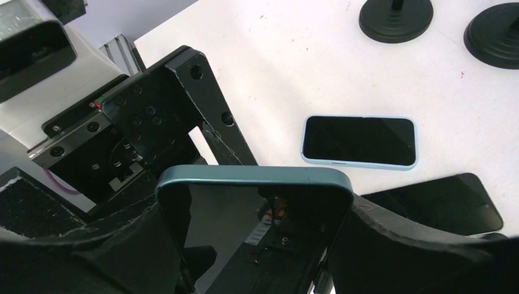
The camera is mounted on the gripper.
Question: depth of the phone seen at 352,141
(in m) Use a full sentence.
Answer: The phone seen at 352,141 appears at a camera distance of 0.372 meters.

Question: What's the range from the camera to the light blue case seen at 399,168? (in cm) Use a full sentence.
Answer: The light blue case seen at 399,168 sits 34.5 centimeters from the camera.

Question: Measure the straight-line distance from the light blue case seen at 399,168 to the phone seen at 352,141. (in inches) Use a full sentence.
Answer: In the real scene, the light blue case seen at 399,168 and the phone seen at 352,141 are separated by 2.7 inches, point to point.

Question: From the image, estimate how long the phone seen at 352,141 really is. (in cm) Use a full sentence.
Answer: The length of the phone seen at 352,141 is about 15.2 centimeters.

